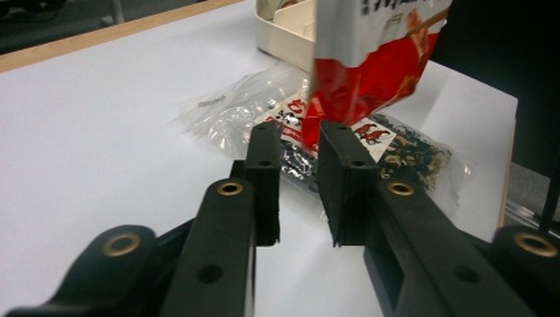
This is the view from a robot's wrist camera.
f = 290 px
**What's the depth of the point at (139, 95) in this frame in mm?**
322

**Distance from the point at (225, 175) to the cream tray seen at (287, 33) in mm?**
222

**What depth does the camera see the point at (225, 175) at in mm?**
265

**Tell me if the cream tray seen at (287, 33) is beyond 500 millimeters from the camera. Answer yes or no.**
No.

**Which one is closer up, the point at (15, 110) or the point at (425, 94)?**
point at (15, 110)

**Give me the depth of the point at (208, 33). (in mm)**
449

